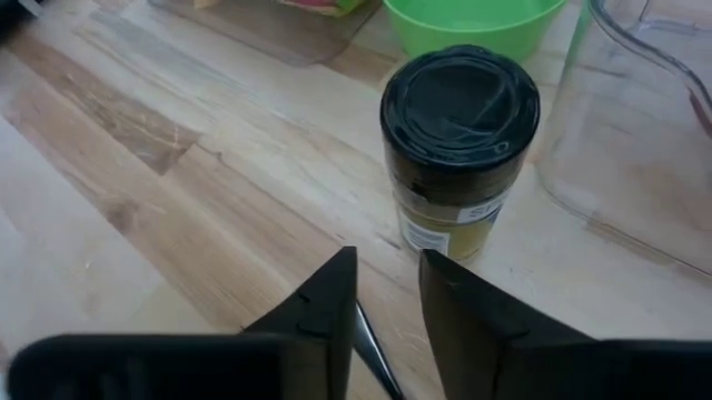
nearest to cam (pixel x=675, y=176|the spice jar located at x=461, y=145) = the spice jar located at x=461, y=145
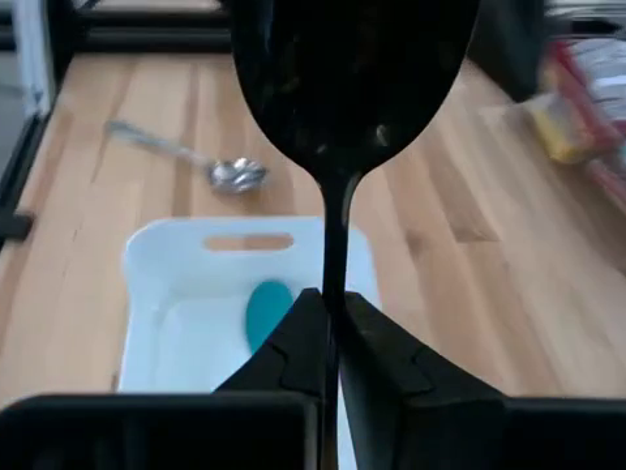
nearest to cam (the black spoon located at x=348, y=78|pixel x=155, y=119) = the black spoon located at x=348, y=78
